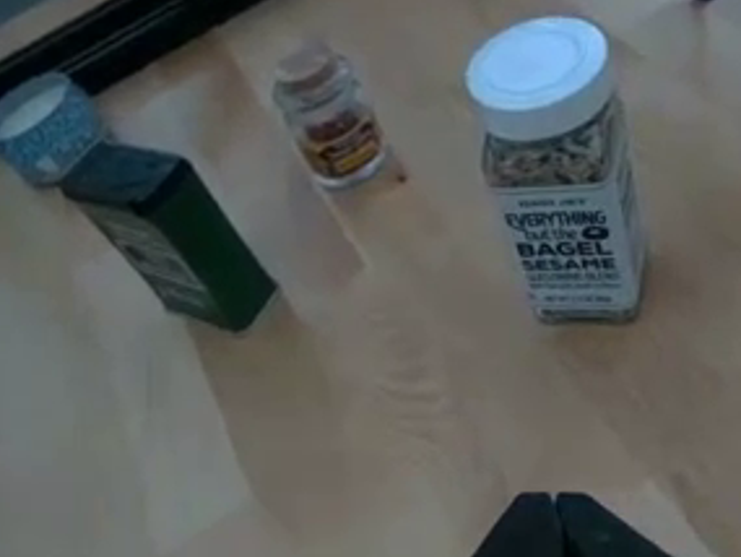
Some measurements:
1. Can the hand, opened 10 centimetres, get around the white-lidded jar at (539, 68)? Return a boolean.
True
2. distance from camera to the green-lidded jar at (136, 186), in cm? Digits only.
33.3
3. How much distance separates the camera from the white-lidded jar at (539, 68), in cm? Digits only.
25.7
